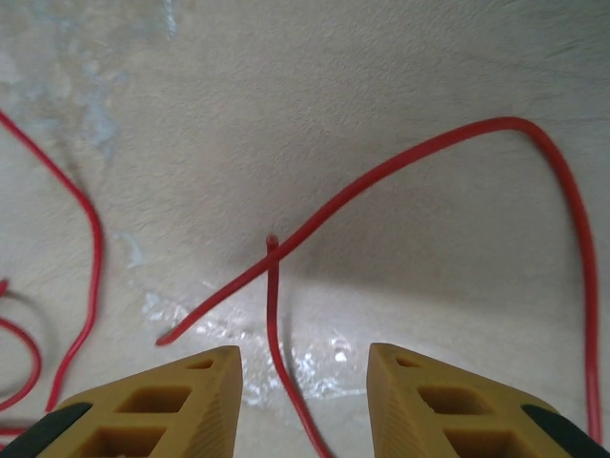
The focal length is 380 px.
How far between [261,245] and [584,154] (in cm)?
9.6

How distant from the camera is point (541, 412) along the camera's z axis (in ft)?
0.203

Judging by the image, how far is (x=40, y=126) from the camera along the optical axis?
13.2 centimetres

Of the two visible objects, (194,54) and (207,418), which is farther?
(194,54)

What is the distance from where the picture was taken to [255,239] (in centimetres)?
12.4

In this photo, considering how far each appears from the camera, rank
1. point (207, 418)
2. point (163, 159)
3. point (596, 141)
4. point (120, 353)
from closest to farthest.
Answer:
point (207, 418) → point (596, 141) → point (163, 159) → point (120, 353)

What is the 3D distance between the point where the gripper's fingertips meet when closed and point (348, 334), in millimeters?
33

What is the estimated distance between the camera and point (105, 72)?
0.123 meters

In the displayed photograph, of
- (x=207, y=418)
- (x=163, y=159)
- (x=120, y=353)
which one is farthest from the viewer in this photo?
(x=120, y=353)

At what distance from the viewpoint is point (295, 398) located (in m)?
0.132

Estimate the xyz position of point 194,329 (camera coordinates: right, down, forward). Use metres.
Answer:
(-0.039, 0.037, 0.136)

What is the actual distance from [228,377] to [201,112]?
3.16 inches

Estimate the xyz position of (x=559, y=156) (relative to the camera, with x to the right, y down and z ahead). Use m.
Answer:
(0.069, -0.019, 0.100)

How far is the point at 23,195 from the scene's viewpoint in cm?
13.9

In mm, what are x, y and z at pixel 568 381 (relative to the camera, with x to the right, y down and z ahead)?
(80, 47, 113)

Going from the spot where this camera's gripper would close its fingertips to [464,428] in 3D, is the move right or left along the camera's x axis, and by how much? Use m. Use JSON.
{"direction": "right", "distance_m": 0.025}

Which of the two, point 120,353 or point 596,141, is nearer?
point 596,141

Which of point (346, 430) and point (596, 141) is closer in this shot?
point (596, 141)

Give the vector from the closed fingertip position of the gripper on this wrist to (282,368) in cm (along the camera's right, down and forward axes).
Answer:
(-0.8, 1.5, 3.7)

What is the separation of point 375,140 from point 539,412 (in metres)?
0.076

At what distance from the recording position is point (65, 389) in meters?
0.155

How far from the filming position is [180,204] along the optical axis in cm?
12.7

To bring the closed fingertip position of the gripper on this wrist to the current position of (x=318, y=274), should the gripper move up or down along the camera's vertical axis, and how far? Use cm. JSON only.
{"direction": "up", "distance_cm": 1.8}

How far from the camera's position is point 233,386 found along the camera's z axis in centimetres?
8.5

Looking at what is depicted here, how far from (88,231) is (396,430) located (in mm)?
123

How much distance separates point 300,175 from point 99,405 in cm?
7.8
